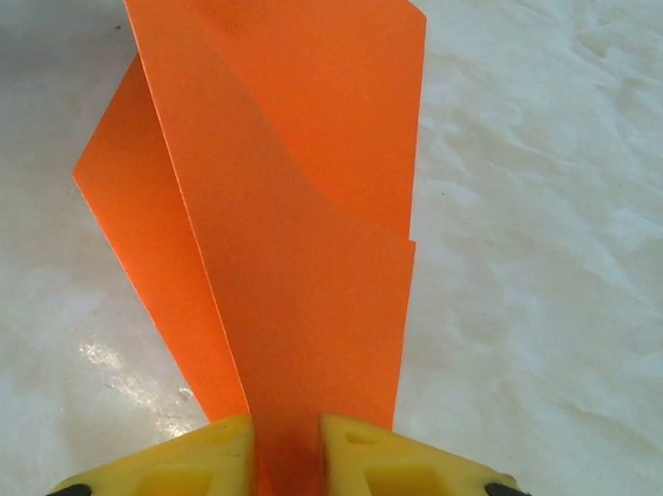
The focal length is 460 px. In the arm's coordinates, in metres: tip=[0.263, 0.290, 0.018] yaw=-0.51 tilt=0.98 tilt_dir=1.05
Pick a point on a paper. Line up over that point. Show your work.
Paper: pixel (299, 211)
Where the gripper would land: (290, 437)
Gap right in the picture ≈ 0.002 m
Gap up in the picture ≈ 0.054 m
Picture right, in the arm's axes = (cos(yaw), sin(yaw)) = (cos(-0.51), sin(-0.51)) = (0.873, -0.488)
Picture up, in the arm's axes = (-sin(yaw), cos(yaw)) = (0.488, 0.873)
Move = gap right * picture right + gap up * picture up = 0.002 * (0.873, -0.488) + 0.054 * (0.488, 0.873) = (0.028, 0.046) m
New position = tip + move = (0.263, 0.290) + (0.028, 0.046) = (0.291, 0.336) m
Distance to move = sqrt(0.028^2 + 0.046^2) = 0.054 m
Lined up before the move (within 0.02 m)? 0.054 >= 0.02, so no
